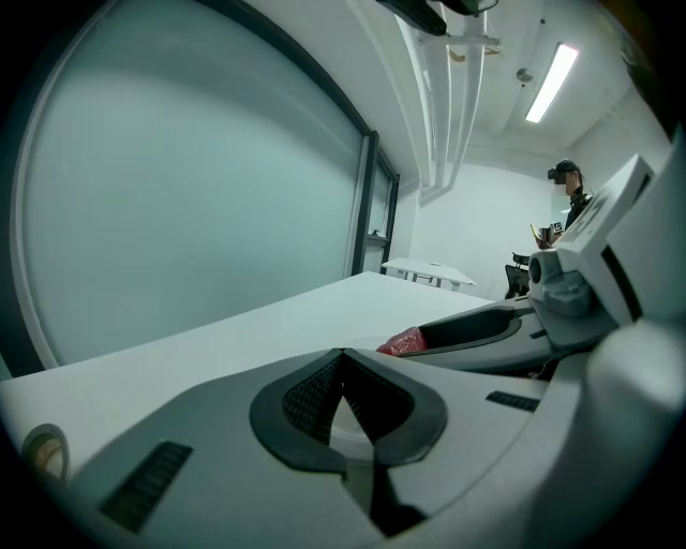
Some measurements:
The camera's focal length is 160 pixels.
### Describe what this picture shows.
A wide-angle view from a robot's gripper shows a white tabletop beside a large frosted panel, with a second gripper near a reddish item and a person wearing a headset in the background.

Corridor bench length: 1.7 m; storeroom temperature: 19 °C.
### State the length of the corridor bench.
The corridor bench is 1.7 m long.

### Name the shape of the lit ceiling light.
A long, thin rectangle

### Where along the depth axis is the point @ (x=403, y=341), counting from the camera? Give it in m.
0.12

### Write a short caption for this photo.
Robot gripper over a white table

